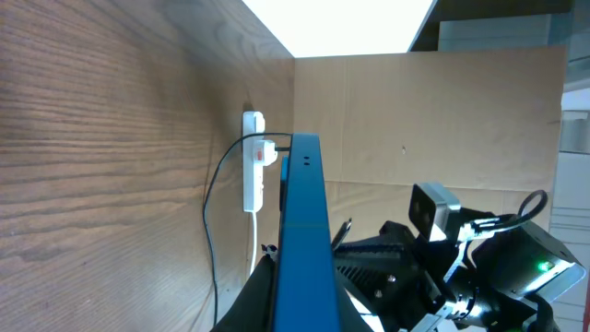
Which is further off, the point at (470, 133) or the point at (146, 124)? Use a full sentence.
Checking the point at (470, 133) against the point at (146, 124), the farther from the camera turns out to be the point at (470, 133).
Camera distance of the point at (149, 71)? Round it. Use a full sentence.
Seen from the camera, the point at (149, 71) lies at a depth of 13 inches.
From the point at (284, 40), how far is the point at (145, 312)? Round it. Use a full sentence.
A straight line from the point at (284, 40) to the point at (145, 312) would be 28 inches long.
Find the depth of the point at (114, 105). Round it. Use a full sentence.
In this image, the depth of the point at (114, 105) is roughly 11 inches.
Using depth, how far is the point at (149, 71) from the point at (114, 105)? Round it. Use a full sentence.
The point at (149, 71) and the point at (114, 105) sit about 3 inches from each other.
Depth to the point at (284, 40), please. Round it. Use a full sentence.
The range from the camera to the point at (284, 40) is 32 inches.
